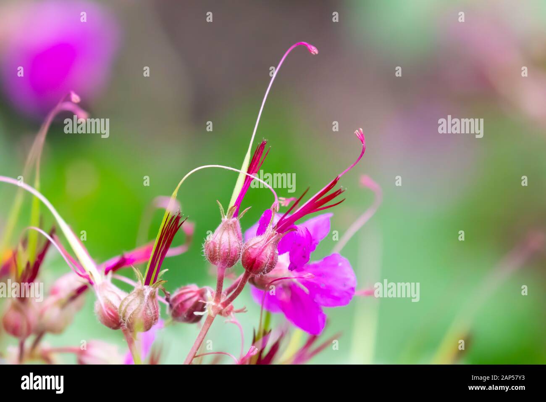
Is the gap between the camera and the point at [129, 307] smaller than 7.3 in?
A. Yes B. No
A.
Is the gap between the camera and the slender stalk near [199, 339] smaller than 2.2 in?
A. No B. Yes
A.
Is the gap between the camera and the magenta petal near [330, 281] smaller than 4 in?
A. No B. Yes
A.
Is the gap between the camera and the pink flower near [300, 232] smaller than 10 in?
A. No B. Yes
B.
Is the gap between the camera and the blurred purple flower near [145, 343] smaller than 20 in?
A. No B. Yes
B.
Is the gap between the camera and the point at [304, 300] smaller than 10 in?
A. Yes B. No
A.
